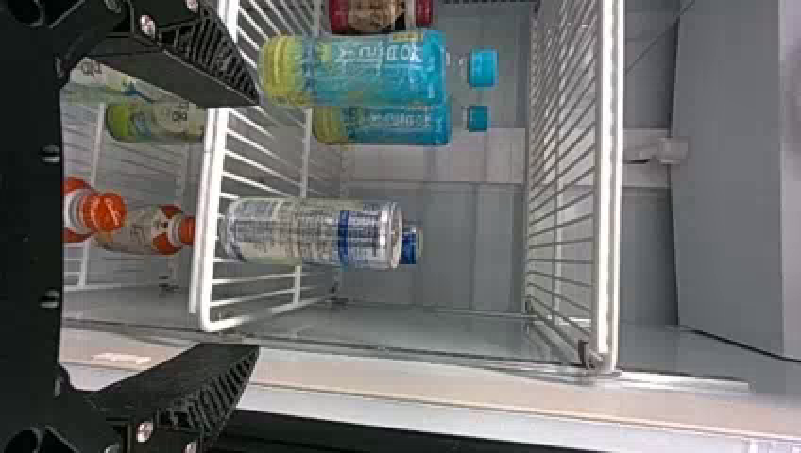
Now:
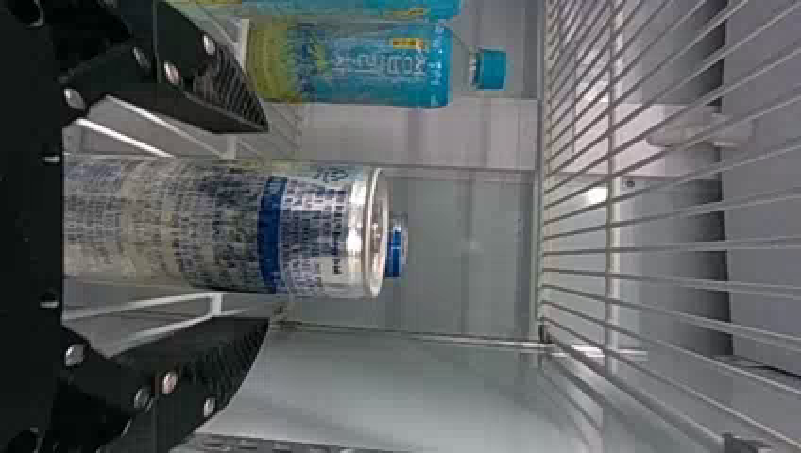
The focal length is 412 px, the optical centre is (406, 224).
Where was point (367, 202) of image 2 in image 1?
[388, 221]
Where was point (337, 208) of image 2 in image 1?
[374, 224]
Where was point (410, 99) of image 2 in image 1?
[423, 141]
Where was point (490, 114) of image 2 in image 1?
[488, 142]
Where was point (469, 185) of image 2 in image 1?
[474, 195]
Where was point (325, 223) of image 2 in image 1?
[369, 232]
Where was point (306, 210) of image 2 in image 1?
[360, 225]
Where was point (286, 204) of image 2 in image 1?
[350, 223]
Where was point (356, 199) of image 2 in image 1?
[383, 219]
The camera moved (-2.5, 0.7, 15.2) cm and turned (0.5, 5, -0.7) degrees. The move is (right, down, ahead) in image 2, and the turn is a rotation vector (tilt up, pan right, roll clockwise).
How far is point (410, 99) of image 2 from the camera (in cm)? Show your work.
Same point in image 1: (423, 141)
Lens distortion: small
Corrected for the turn = (423, 141) rotated by (-0.5, -5, 0.7) degrees = (388, 145)
Shift in y = 145 − 99 = 46 px
Pixels from centre = 145 − 224 = -79 px
Depth = (focal length × move down − pixels from centre × move ahead) ÷ shift = (412 × 0.7 − (-79) × 15.2) ÷ 46 = (288.4 − (-1200.8)) ÷ 46 = 1489.2 ÷ 46 = 32.4 cm
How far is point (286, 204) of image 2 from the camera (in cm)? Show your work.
Same point in image 1: (350, 223)
Lens distortion: small
Corrected for the turn = (350, 223) rotated by (-0.5, -5, 0.7) degrees = (313, 226)
Shift in x = 313 − 286 = 27 px
Pixels from centre = 313 − 406 = -93 px
Depth = (focal length × move right − pixels from centre × move ahead) ÷ shift = (412 × (-2.5) − (-93) × 15.2) ÷ 27 = (-1030 − (-1413.6)) ÷ 27 = 383.6 ÷ 27 = 14.2 cm
